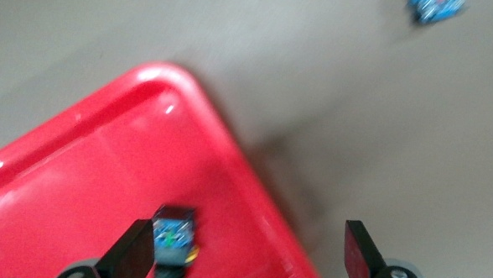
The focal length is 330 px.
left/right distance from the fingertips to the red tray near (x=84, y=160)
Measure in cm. About 15.9 centimetres left.
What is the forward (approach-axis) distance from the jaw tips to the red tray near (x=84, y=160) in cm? Still 12.9 centimetres.
